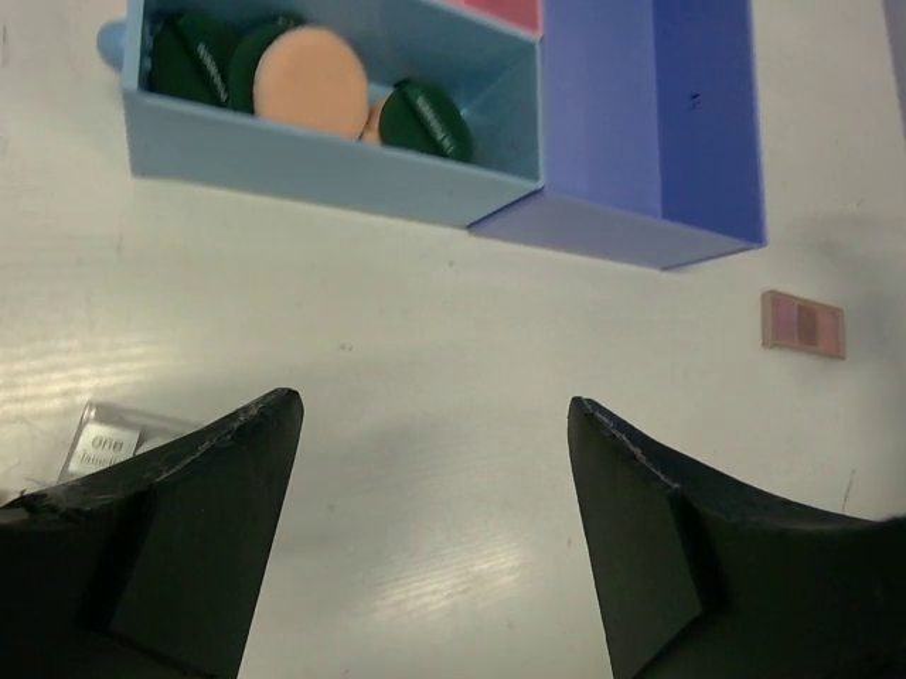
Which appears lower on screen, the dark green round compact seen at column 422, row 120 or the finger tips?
In the photo, the finger tips appear lower than the dark green round compact seen at column 422, row 120.
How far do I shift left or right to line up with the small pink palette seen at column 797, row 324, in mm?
That's 290 millimeters to the right.
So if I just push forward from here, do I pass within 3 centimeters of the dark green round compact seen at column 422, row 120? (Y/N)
Y
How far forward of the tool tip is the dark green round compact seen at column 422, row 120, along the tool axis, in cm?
Around 18 centimeters forward.
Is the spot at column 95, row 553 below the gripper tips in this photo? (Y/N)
Y.
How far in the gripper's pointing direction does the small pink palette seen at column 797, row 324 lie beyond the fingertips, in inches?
About 9 inches, forward only.
